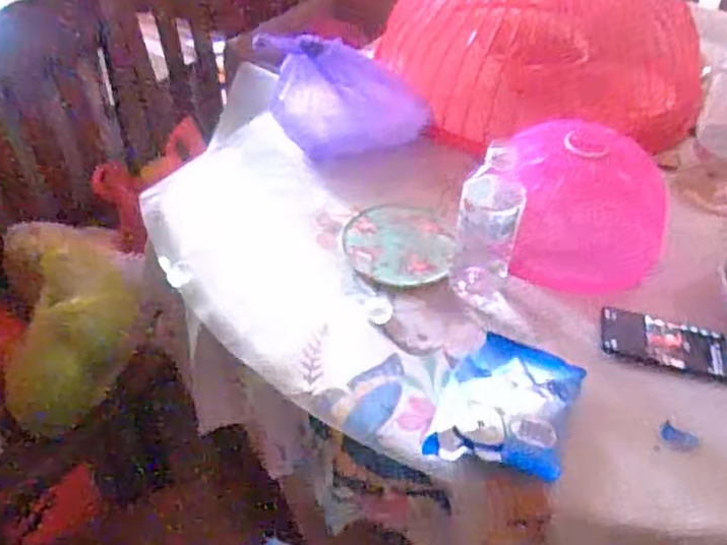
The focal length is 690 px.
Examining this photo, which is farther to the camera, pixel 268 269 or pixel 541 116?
pixel 541 116

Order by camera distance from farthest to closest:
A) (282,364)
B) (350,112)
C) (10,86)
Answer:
(10,86)
(350,112)
(282,364)

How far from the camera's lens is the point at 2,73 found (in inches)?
46.23

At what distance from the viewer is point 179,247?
0.946 metres

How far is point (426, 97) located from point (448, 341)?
17.48 inches

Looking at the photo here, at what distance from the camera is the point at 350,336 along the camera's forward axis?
81.2 cm

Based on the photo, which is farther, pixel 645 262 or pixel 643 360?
pixel 645 262

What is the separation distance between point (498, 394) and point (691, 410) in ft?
0.728

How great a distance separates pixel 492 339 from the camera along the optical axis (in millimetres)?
767

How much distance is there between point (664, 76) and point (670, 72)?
0.41 inches

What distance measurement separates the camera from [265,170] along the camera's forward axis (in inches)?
41.07

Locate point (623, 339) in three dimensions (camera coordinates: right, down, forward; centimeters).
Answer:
(30.1, 7.7, 80.3)

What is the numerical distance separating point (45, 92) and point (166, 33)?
28.5cm

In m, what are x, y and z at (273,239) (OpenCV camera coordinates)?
(-0.130, -0.047, 0.980)

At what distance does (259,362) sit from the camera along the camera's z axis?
2.514 feet

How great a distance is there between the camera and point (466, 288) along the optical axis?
846 millimetres

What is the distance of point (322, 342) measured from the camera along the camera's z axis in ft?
2.629

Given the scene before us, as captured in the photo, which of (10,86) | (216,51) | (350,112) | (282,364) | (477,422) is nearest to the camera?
(477,422)

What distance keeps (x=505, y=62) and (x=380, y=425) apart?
61.6 cm

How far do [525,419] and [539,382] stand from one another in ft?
0.204

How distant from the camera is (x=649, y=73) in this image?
1076mm

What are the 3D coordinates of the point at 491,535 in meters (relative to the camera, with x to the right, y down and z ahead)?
(0.130, 0.267, 0.703)

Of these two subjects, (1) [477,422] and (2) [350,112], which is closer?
(1) [477,422]
